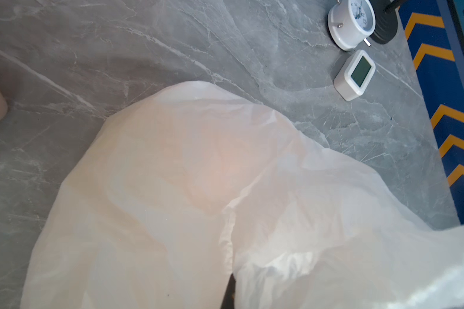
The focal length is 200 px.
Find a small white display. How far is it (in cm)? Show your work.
Location: (352, 79)
Opposite edges: (342, 96), (368, 55)
Size in pixels = sqrt((368 - 342)^2 + (96 - 55)^2) = 49 px
True size: about 9.5 cm
Distance = focal length * true size / size in pixels = 200 * 9.5 / 49 = 38.8 cm
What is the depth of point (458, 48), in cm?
49.5
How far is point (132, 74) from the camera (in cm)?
25.6
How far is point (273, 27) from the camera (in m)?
0.351
